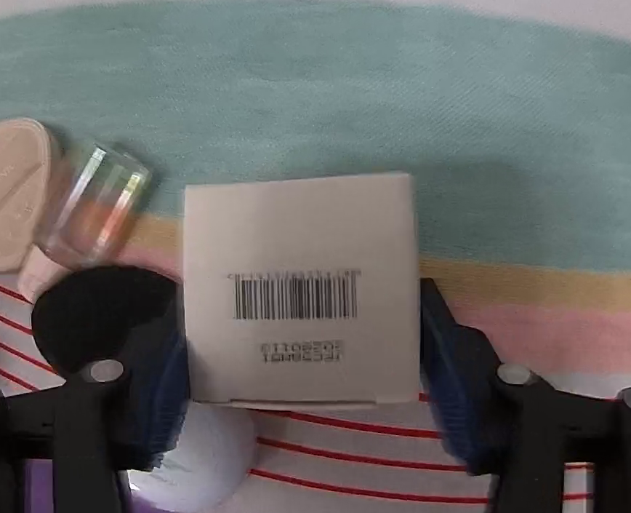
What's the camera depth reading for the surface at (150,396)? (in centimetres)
7.9 cm
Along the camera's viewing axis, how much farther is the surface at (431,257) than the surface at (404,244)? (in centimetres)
3.8 cm
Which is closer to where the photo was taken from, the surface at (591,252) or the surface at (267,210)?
the surface at (267,210)
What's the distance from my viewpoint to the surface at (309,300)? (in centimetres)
9.3 cm
